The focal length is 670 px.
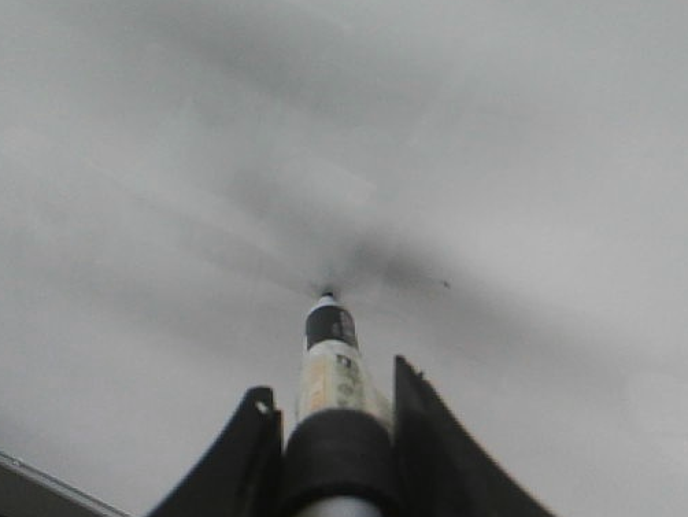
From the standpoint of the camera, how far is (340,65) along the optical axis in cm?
18.0

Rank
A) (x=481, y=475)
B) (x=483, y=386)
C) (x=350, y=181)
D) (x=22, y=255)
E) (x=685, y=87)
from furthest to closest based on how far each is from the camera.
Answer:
1. (x=22, y=255)
2. (x=483, y=386)
3. (x=350, y=181)
4. (x=685, y=87)
5. (x=481, y=475)

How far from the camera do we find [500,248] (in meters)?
0.197

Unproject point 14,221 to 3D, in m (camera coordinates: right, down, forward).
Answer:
(-0.119, -0.013, 0.242)

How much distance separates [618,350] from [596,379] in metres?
0.013

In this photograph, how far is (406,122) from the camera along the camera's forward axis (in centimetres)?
18.6

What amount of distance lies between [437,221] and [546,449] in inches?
3.69

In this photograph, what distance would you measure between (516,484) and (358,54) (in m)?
0.128

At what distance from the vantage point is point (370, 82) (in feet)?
0.596

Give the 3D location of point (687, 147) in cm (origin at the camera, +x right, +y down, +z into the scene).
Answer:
(8.8, -2.8, 17.6)

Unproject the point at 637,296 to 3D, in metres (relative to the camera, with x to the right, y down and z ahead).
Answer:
(0.084, 0.011, 0.196)

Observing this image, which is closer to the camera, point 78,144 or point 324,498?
point 324,498

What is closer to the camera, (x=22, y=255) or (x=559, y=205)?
(x=559, y=205)

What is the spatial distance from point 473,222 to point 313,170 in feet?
0.160

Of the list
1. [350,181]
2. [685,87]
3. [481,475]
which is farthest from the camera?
[350,181]

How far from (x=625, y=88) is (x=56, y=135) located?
165mm

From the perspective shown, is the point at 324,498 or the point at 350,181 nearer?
the point at 324,498

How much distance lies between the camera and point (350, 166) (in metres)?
0.195

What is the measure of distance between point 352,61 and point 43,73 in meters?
0.093

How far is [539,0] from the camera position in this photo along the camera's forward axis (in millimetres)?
166

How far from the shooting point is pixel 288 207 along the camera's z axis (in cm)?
20.3

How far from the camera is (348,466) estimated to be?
85mm

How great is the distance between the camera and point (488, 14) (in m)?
0.169
